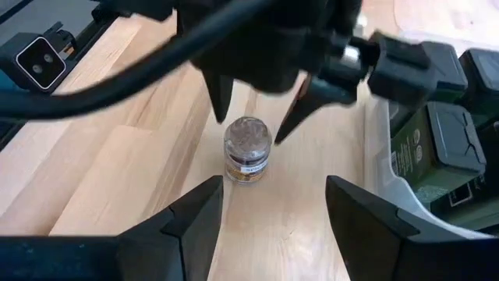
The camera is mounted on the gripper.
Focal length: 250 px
<question>If the lid at column 458, row 147 is the target, is a leftward correction in the camera view the wrong move? Answer in JSON.</question>
<answer>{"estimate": "yes"}</answer>
<question>Listing them left to right as the camera sees them, which should I name first, the jar at column 248, row 137 or the lid at column 458, row 147? Answer in JSON.</question>
<answer>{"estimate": "the jar"}</answer>
